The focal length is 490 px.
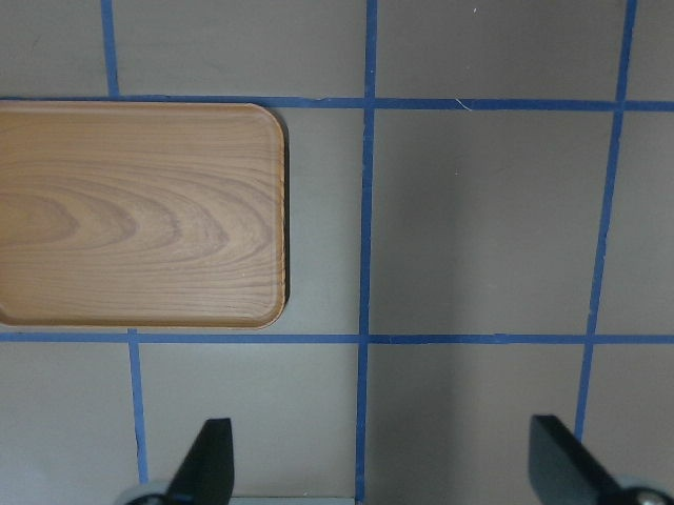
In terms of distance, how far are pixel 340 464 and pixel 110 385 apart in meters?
0.267

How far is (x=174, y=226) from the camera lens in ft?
1.606

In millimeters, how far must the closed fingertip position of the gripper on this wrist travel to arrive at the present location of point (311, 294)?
350

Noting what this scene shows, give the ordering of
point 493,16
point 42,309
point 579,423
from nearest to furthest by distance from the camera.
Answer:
point 493,16
point 42,309
point 579,423

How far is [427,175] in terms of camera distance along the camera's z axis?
48.4cm

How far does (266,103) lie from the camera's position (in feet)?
1.534

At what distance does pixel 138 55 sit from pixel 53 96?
9.2 cm

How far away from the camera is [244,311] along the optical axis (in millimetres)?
508

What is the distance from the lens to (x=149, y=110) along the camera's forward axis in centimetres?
46.6

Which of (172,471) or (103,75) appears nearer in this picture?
(103,75)

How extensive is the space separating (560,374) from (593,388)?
0.042 m

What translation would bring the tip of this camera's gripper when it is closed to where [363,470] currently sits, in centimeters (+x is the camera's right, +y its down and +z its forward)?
(1.5, 18.7, 39.1)

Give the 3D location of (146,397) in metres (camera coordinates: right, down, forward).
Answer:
(-0.209, 0.155, 0.529)

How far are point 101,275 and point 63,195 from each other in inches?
3.41

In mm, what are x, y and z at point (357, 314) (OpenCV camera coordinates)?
(19, 63, 513)

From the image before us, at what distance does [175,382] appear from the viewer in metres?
0.526

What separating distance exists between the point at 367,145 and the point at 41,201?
32.6cm

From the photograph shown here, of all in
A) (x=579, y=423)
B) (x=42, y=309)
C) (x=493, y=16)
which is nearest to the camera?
(x=493, y=16)

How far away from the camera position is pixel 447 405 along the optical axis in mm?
536

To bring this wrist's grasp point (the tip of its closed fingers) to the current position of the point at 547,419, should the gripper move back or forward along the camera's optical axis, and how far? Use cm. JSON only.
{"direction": "back", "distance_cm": 1.9}

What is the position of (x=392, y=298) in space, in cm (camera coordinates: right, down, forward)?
(5.5, 4.6, 51.0)

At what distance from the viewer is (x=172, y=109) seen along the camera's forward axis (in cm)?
46.6

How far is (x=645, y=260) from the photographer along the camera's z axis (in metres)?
0.505

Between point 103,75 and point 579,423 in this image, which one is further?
point 579,423

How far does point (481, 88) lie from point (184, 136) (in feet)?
0.948

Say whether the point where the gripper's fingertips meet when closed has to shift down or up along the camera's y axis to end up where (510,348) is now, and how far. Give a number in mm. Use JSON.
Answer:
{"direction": "down", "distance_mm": 44}

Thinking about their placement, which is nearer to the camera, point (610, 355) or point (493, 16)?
point (493, 16)
